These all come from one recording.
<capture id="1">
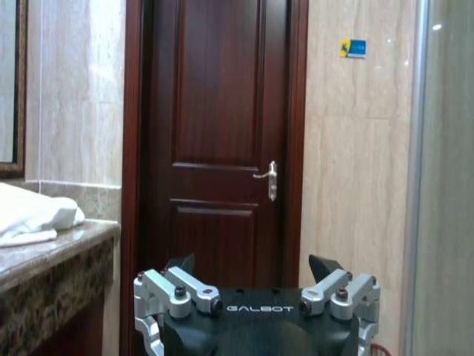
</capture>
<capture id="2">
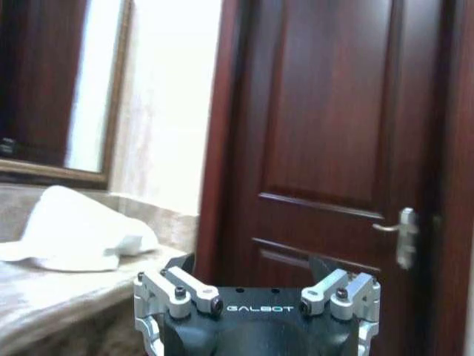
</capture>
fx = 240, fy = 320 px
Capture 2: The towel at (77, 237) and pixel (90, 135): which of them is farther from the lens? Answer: Pixel (90, 135)
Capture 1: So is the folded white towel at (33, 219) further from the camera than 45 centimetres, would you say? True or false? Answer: True
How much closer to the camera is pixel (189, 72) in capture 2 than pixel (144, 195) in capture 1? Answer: 17.4 centimetres
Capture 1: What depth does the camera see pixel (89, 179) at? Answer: Around 111.1 centimetres
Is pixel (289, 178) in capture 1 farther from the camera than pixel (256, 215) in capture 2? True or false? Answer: True
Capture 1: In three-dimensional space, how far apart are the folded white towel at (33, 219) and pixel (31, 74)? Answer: Around 59.7 centimetres
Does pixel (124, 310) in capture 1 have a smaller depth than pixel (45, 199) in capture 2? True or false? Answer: False
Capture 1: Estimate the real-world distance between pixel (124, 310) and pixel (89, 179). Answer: Around 47.9 centimetres
